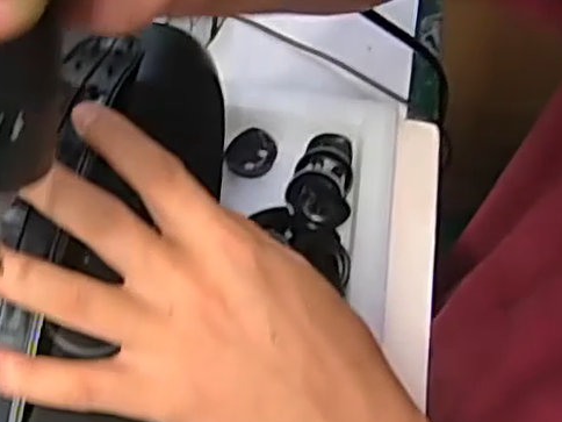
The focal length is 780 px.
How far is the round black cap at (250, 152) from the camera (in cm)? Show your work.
Edge pixels: (224, 153), (277, 153)
Actual size ≈ 3.5 cm
Apparent size = 277 − 224 = 53 px
Depth = focal length × actual size / apparent size = 780 × 3.5 / 53 = 51.5 cm
